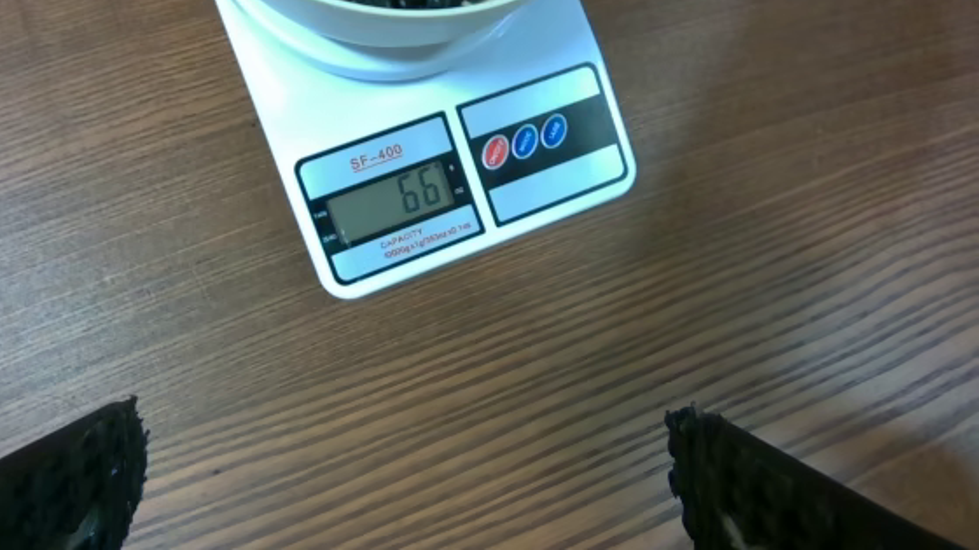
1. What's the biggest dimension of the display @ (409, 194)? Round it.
2 inches
